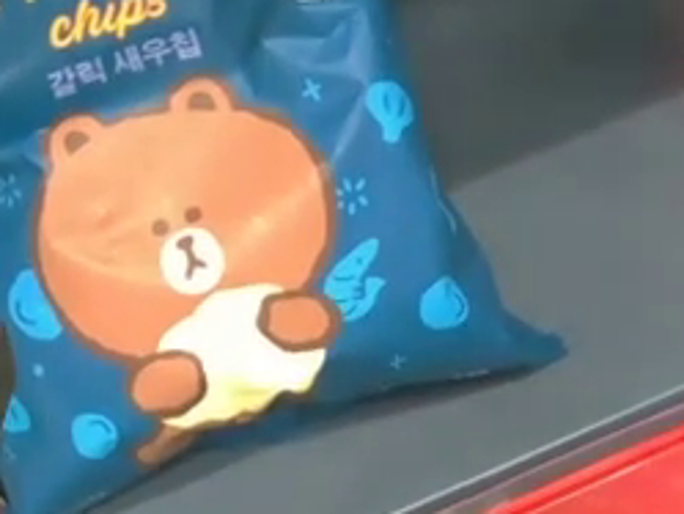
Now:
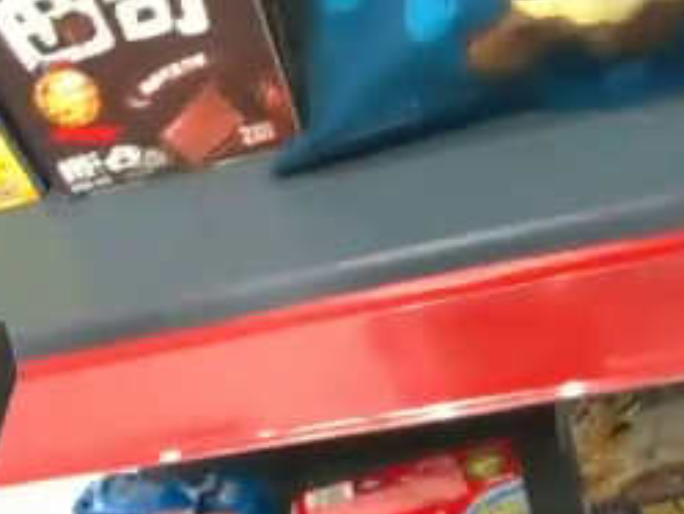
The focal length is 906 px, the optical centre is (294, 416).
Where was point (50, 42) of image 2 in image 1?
out of view
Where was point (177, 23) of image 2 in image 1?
out of view
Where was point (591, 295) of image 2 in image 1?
out of view
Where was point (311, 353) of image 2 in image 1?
out of view
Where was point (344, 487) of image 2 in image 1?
out of view
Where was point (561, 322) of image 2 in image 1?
out of view
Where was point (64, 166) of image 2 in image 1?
out of view
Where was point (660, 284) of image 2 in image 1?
out of view
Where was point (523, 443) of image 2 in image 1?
out of view
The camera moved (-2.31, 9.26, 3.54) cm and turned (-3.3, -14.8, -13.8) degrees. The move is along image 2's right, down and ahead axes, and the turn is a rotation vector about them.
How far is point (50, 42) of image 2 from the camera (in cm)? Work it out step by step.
Same point in image 1: out of view, so can't triangulate
Depth ≈ 28.1 cm
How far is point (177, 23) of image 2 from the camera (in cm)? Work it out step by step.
Same point in image 1: out of view, so can't triangulate
Depth ≈ 27.5 cm
